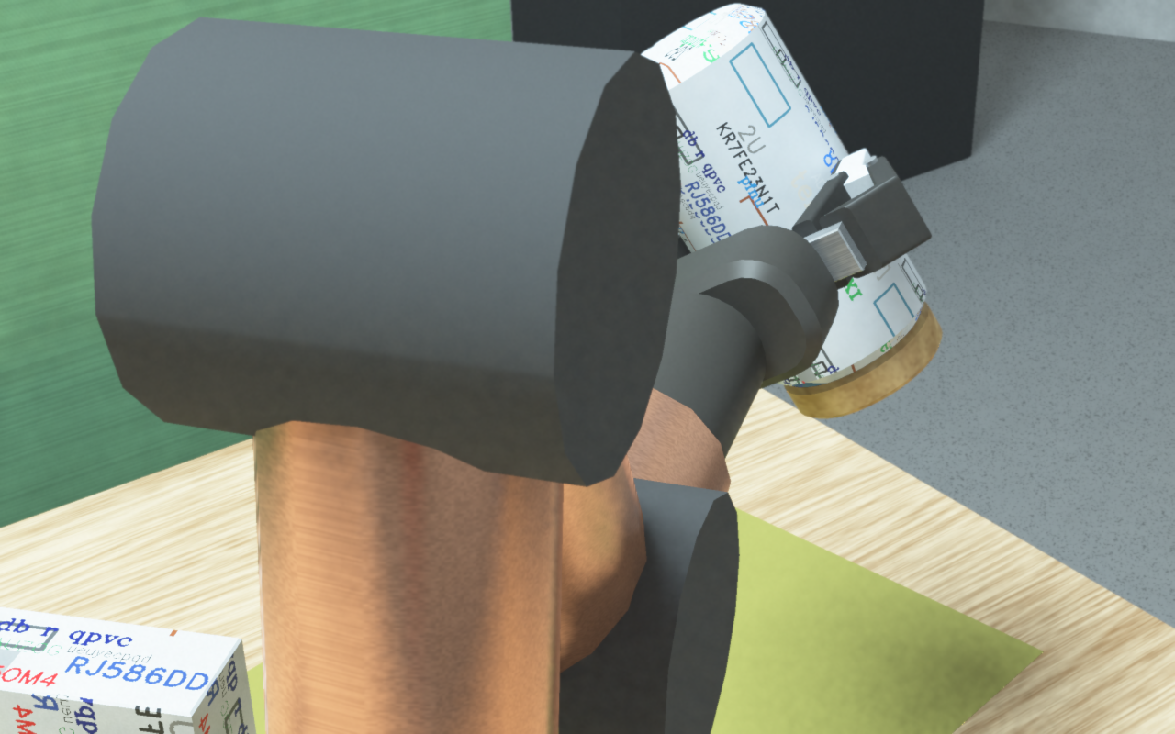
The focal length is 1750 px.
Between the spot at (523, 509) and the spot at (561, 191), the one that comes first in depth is the spot at (561, 191).
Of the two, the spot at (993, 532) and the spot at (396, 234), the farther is the spot at (993, 532).
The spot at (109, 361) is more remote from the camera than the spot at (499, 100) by 794 millimeters.
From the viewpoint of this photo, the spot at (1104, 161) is 3105 millimeters away.
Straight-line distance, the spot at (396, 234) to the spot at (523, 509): 64 millimeters.
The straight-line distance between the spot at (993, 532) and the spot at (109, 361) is 542 millimeters.
